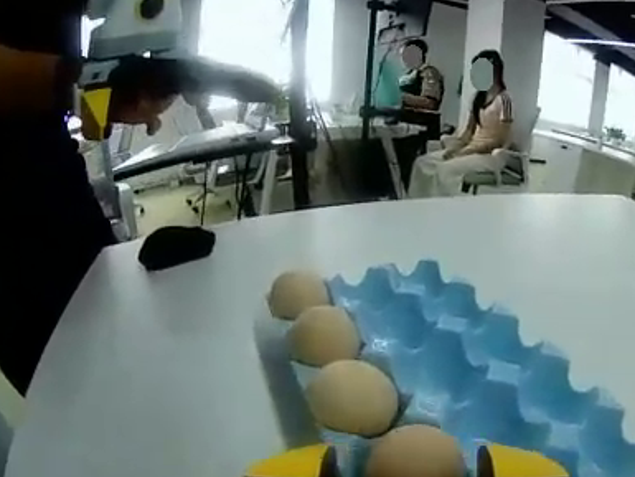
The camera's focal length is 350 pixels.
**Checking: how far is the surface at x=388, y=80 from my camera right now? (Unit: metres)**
1.524m.

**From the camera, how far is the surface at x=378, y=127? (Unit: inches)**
72.1in.

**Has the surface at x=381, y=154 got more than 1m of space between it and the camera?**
Yes.

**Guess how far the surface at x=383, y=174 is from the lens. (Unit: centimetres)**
207.4cm.

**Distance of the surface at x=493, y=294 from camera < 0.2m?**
No.

